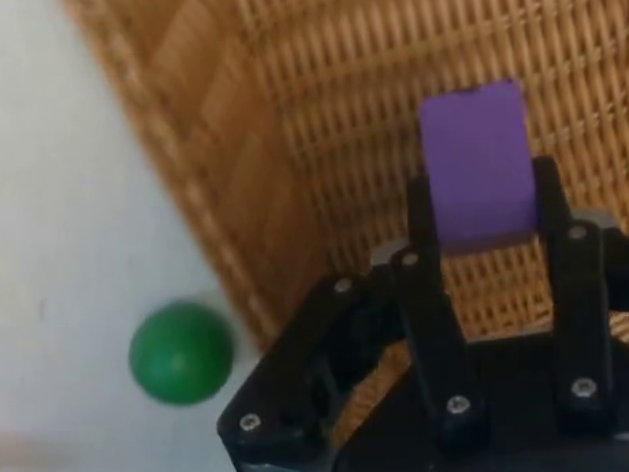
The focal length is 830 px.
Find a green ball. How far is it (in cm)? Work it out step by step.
Position in the image: (182, 344)
Edges: (130, 353), (233, 353)
Apparent size = 233 − 130 = 103 px
Actual size ≈ 4.3 cm
Depth = focal length × actual size ÷ apparent size = 830 × 4.3 ÷ 103 = 34.7 cm
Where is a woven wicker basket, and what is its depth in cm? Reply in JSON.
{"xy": [271, 97], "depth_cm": 29.7}
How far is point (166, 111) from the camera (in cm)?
24.3
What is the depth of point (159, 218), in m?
0.344
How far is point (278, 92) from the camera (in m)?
0.297
